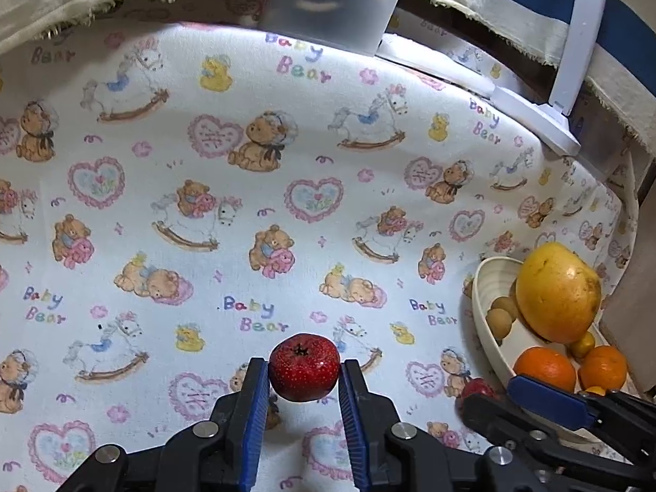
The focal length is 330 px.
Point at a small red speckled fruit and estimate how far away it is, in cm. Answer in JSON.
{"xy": [306, 361], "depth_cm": 11.6}
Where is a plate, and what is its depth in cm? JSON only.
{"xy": [495, 275], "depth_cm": 25.7}
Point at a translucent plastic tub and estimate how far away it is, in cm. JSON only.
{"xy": [306, 6], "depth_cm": 12.7}
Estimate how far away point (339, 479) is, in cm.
12.9
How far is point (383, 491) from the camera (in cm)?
6.6
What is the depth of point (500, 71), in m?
0.24
